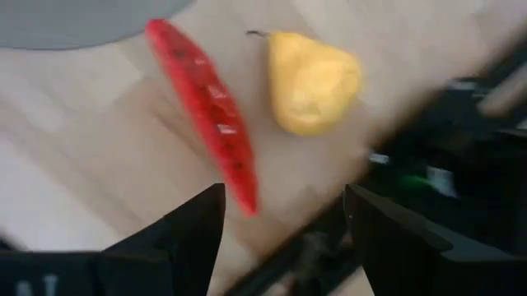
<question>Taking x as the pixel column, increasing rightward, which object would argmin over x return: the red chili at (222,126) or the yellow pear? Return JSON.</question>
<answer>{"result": "the red chili"}</answer>
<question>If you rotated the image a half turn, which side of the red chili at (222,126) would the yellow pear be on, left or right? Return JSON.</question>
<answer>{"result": "left"}</answer>
